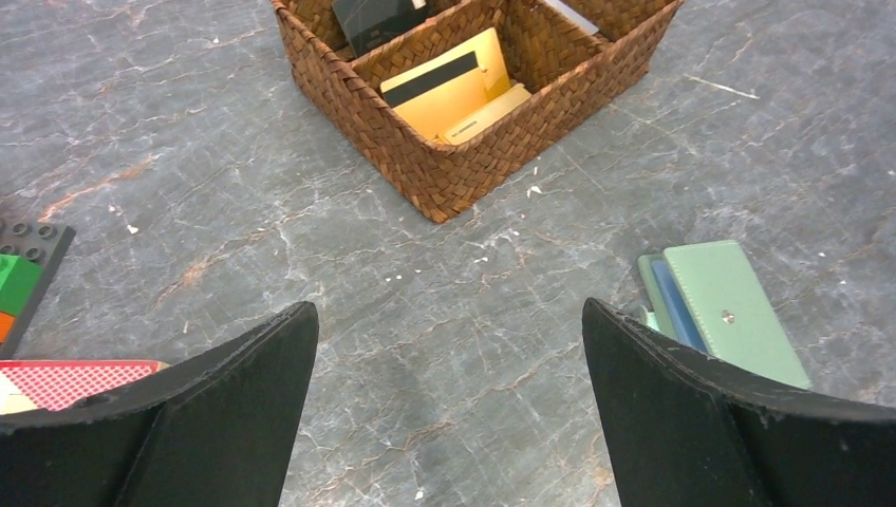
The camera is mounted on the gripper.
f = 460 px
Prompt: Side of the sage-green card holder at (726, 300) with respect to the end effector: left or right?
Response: Right.

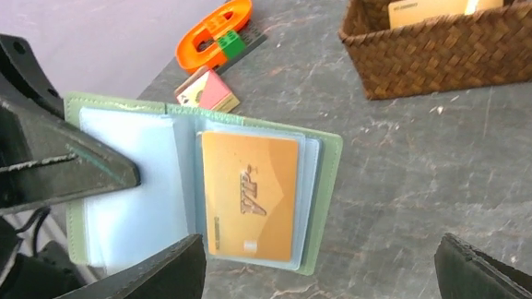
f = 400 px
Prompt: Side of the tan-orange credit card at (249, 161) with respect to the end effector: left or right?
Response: Left.

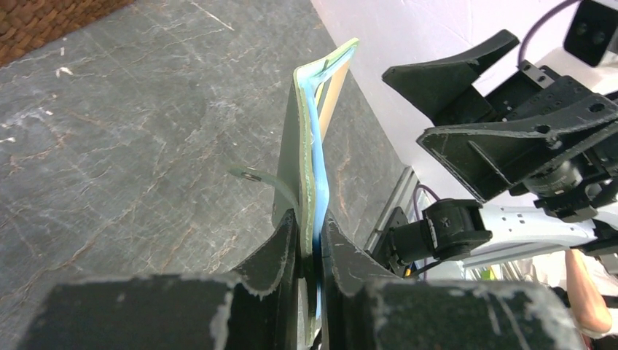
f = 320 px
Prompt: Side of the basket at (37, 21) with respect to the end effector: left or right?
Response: Left.

